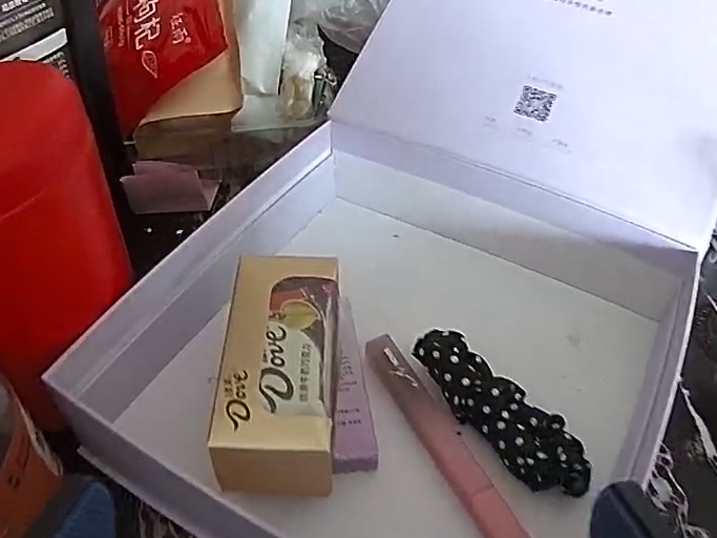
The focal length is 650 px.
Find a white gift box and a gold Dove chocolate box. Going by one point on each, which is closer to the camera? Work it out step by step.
White gift box: at (514, 171), depth ~ 32.6 cm
Gold Dove chocolate box: at (275, 390), depth ~ 23.8 cm
Comparison: 23.8 < 32.6
Closer: gold Dove chocolate box
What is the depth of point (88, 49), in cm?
32.0
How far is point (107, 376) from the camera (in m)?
0.274
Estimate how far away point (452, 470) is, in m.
0.262
